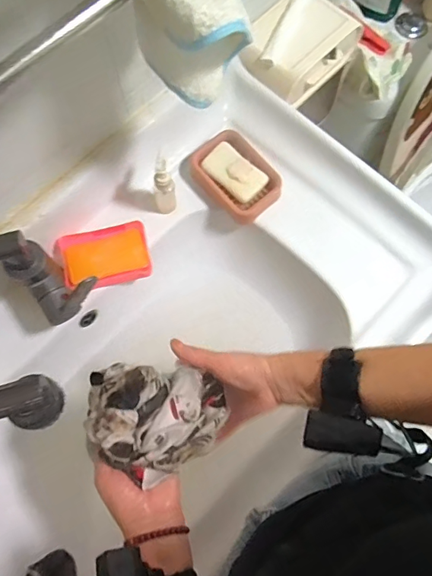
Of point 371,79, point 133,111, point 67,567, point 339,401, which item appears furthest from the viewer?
point 371,79

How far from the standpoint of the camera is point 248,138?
2.241 ft

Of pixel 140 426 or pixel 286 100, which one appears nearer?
pixel 140 426

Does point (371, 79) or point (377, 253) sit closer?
point (377, 253)

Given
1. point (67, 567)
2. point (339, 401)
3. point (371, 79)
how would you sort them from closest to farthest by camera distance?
point (339, 401)
point (67, 567)
point (371, 79)

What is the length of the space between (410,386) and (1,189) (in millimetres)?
485

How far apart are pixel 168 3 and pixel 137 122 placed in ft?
0.96

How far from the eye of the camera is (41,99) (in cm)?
49.2

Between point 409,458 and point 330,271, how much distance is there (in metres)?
0.27

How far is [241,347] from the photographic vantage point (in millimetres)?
737

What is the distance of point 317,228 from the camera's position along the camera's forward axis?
0.65 metres

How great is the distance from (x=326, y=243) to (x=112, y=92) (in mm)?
343

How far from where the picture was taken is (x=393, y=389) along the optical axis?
0.42 m

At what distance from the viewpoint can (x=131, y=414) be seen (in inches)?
17.11

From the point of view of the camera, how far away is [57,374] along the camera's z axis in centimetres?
63.7

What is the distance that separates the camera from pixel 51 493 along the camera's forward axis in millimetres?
611

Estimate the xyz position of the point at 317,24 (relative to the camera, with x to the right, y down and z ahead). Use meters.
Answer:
(0.149, -0.386, 0.672)

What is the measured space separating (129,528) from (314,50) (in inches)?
25.97

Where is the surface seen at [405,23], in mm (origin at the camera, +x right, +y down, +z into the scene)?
(353, -494, 855)

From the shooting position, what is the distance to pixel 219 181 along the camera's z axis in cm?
64.4

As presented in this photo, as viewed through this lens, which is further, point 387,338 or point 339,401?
point 387,338

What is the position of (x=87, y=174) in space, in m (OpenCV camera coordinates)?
(-0.169, -0.150, 0.603)

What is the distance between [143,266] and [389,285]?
1.105 feet
